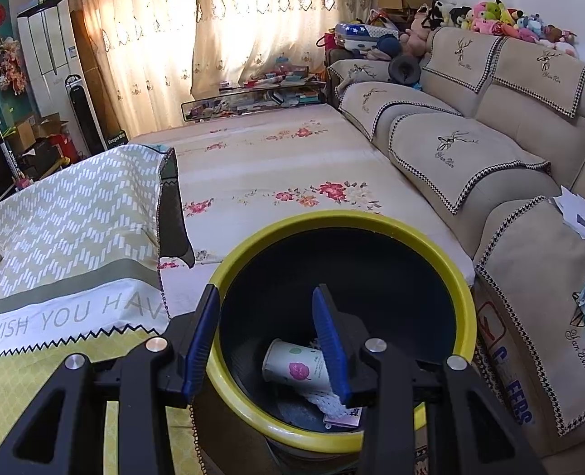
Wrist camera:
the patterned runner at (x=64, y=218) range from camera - 10.0 in
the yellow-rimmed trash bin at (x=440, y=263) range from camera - 9.2 in
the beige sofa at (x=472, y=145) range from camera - 31.9 in
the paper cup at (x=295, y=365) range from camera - 12.6 in
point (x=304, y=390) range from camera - 12.4 in
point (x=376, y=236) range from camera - 11.2 in
